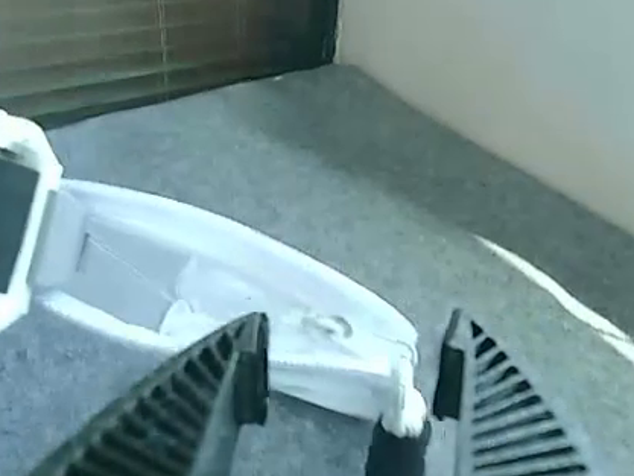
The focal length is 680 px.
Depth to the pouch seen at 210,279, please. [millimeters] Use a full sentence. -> The camera sees the pouch seen at 210,279 at a depth of 226 mm.
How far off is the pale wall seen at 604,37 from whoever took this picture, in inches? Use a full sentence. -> In camera coordinates, the pale wall seen at 604,37 has a depth of 19 in.
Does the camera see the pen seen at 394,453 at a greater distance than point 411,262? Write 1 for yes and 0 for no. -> 0
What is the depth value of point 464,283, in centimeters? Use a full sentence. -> The distance between the lens and point 464,283 is 46 cm.
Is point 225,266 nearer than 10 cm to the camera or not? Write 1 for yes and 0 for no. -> 0
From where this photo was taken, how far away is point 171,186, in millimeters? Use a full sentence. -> Along the camera's viewing axis, point 171,186 is 532 mm out.
